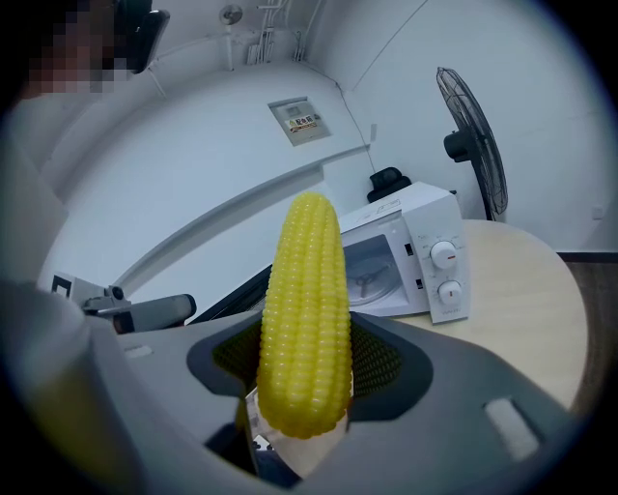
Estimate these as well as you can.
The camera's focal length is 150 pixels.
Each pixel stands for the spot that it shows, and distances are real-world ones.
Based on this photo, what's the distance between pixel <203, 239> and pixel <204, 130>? Around 37.3in, point to point.
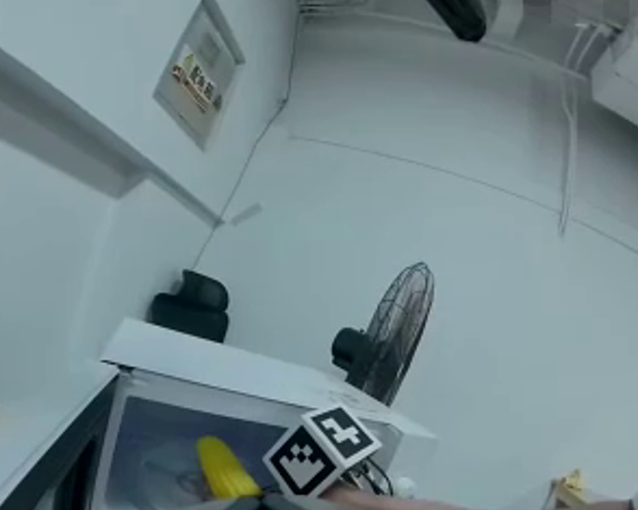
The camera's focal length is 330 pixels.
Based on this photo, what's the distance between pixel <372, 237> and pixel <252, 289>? Around 27.0in, point to point.
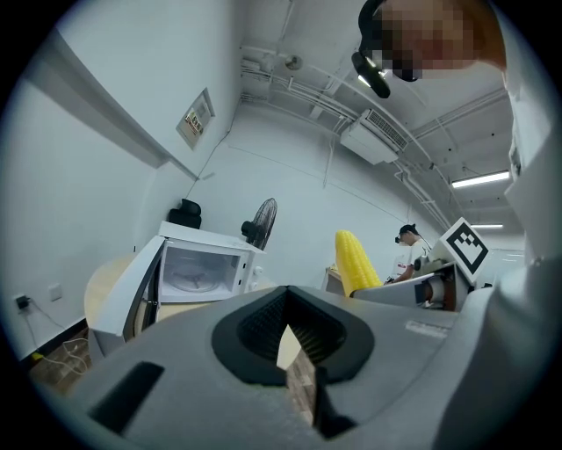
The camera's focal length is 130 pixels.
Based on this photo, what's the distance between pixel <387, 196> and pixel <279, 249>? Around 102.8in, point to point.
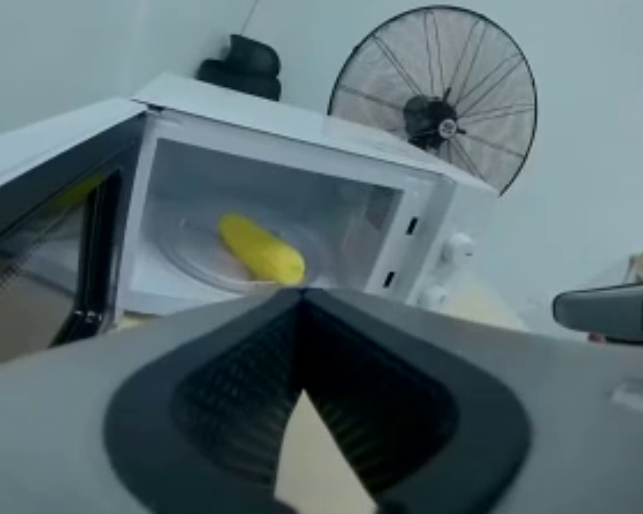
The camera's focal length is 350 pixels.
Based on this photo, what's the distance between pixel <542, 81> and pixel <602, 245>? Around 34.7in, point to point.
